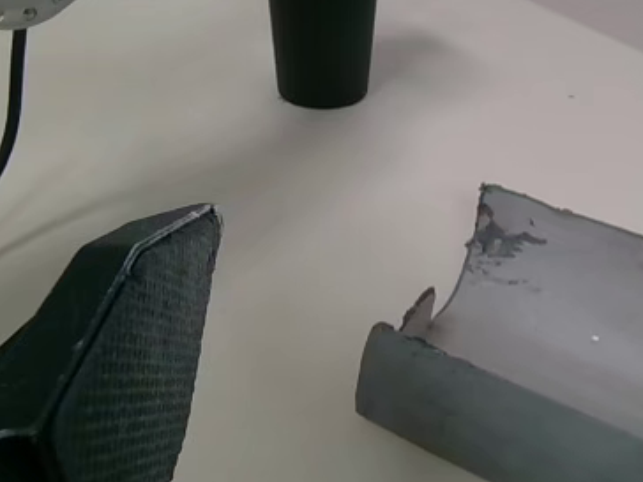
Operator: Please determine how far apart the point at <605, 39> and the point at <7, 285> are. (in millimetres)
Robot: 489
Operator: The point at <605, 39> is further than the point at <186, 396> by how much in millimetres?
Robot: 470
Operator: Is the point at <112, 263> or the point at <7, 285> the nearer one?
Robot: point at <112, 263>
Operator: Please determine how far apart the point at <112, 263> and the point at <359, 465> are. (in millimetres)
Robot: 175
